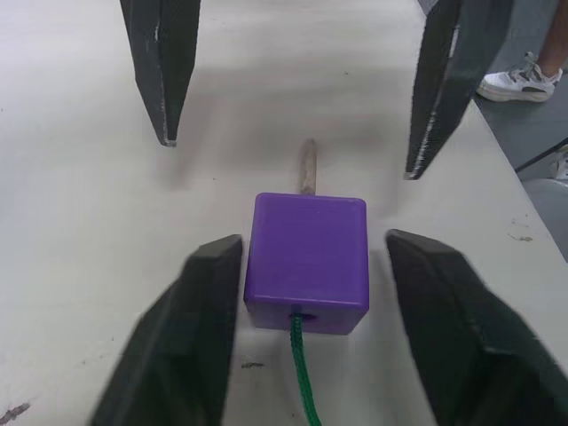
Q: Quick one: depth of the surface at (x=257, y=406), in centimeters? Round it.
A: 9 centimeters
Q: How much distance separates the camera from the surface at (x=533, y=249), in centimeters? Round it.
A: 11 centimeters
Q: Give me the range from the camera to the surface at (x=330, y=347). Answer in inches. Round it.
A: 4 inches
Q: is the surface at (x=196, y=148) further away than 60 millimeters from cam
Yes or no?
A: yes
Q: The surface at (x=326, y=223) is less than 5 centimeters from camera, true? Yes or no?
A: no
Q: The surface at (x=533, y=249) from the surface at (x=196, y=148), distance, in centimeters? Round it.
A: 12 centimeters
